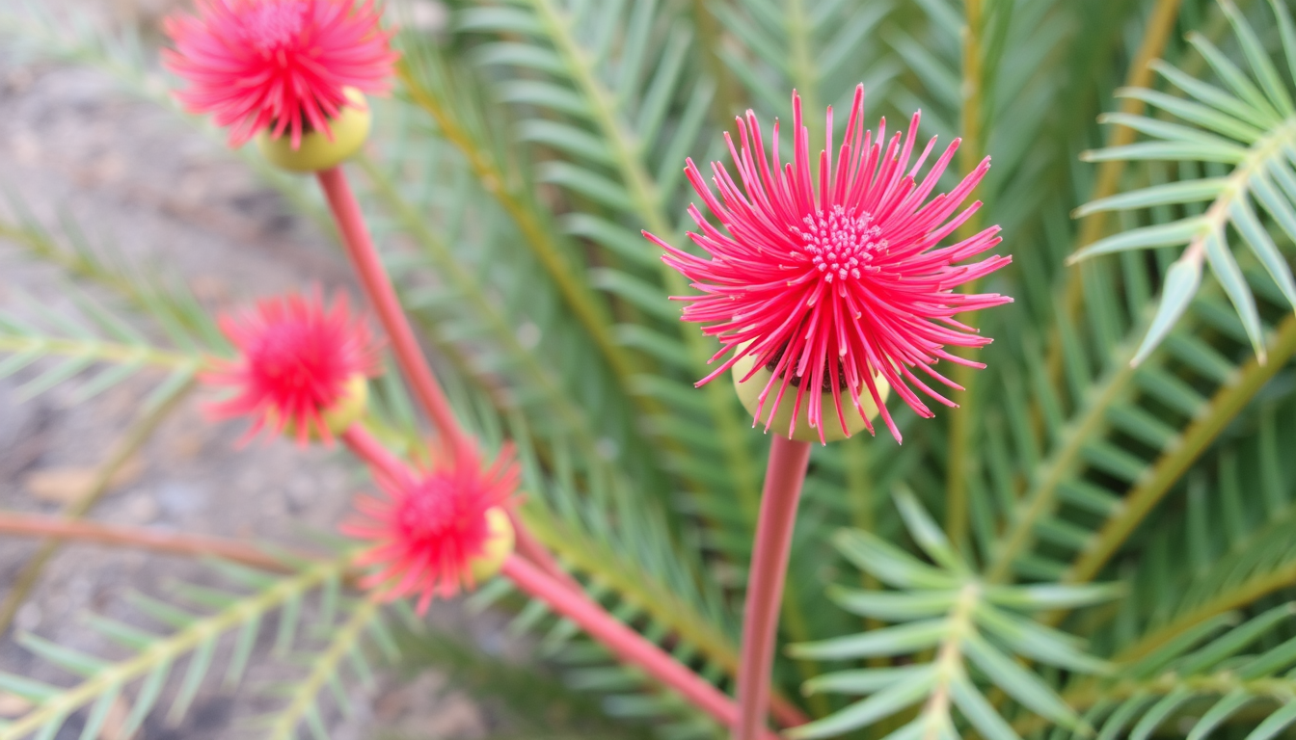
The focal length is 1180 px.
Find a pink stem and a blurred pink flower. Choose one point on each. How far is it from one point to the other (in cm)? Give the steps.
Pink stem: pixel (387, 301), depth ≈ 22.0 cm
Blurred pink flower: pixel (434, 525), depth ≈ 21.3 cm
Difference across the image ≈ 4.2 cm
Depth difference = 22.0 - 21.3 = 0.7 cm
Straight-line distance = √(difference across the image² + depth difference²) = √(4.2² + 0.7²) = 4.3 cm
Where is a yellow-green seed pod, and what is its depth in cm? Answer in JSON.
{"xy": [803, 417], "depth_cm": 15.8}
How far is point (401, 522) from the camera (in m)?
0.216
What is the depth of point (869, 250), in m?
0.148
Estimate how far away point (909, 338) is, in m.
0.152
